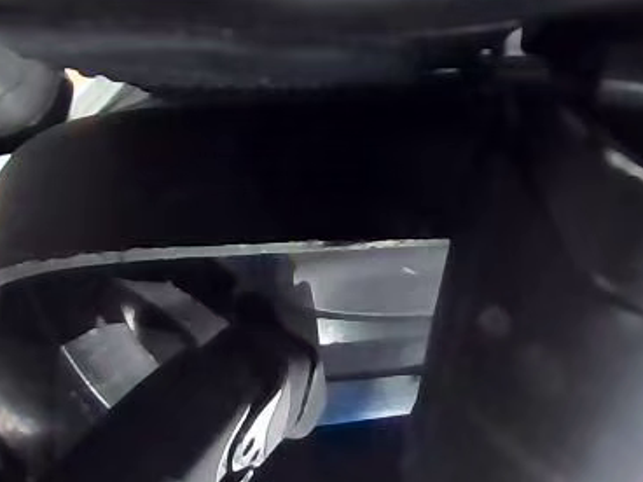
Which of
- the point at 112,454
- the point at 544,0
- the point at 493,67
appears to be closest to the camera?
the point at 544,0

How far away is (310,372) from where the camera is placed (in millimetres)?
126

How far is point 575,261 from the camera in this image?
46 mm

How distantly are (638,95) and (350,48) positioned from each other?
2.7 centimetres

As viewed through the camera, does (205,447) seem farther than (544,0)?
Yes

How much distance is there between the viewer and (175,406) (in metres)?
0.095

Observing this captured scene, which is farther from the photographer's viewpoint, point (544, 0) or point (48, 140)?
point (48, 140)

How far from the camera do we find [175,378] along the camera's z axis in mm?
100

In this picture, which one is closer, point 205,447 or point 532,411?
point 532,411

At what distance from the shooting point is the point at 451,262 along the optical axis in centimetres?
6.3

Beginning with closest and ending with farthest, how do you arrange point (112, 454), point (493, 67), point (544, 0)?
point (544, 0) < point (493, 67) < point (112, 454)

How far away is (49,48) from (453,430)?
0.199 ft

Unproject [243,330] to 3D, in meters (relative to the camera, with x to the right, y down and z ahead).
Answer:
(-0.016, 0.019, 0.112)

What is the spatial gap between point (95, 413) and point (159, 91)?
85mm

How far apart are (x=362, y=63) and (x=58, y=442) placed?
0.386 feet

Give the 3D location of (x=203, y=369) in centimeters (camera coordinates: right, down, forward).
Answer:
(-2.2, 2.4, 10.2)

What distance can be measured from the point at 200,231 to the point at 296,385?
0.174 feet

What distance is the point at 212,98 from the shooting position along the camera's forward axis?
0.090 metres

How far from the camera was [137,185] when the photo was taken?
9.3 centimetres

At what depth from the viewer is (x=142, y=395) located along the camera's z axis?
0.097 meters

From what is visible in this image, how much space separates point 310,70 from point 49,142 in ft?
0.231

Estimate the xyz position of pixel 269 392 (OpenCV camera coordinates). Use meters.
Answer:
(-0.010, 0.031, 0.111)

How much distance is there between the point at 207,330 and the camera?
0.118m
